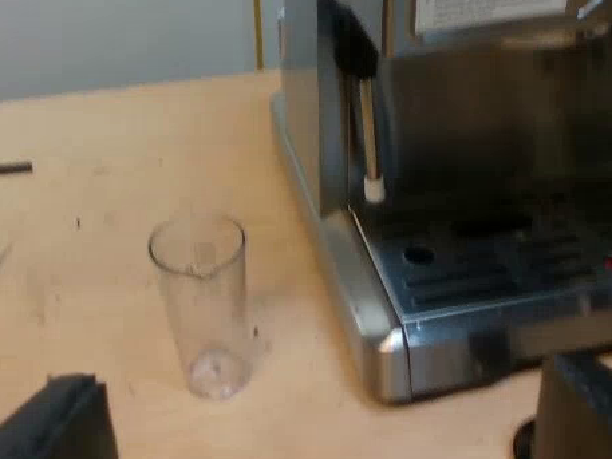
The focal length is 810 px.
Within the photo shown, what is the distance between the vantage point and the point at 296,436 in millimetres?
466

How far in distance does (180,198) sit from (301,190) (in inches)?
4.70

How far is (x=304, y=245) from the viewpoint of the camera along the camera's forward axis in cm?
59.8

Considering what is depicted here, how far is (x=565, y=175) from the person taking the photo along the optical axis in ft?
1.840

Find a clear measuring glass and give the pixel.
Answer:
(202, 304)

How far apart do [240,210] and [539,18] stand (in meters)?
0.326

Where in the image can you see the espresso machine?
(498, 141)

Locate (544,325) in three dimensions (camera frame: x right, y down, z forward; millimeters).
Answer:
(136, 55, 464)

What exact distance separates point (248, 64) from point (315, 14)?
0.822 meters

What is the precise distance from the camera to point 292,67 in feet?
1.852

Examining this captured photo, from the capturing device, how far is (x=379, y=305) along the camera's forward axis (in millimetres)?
472

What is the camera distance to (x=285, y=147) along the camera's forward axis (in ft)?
2.040

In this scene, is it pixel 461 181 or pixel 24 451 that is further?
pixel 461 181

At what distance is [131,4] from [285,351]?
81.8 cm

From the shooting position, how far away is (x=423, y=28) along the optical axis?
34.6 centimetres

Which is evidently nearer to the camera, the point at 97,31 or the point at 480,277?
the point at 480,277

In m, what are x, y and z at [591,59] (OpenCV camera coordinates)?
(0.179, -0.107, 0.515)

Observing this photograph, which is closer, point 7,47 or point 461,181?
point 461,181

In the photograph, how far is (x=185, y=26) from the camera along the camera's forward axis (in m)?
1.222
